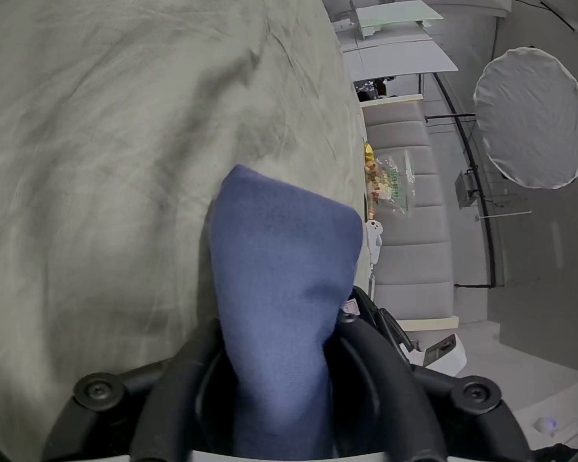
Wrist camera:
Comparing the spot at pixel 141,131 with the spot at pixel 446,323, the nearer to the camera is the spot at pixel 141,131.
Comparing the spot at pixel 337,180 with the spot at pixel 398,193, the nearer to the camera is the spot at pixel 337,180.
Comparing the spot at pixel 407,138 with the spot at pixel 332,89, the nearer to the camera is the spot at pixel 332,89.
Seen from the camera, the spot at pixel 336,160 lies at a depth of 0.341 metres.
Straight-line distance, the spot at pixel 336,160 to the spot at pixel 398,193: 0.527 metres.
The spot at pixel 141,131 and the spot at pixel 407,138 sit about 1.161 metres from each other.
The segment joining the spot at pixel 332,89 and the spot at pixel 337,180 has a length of 0.209 metres.
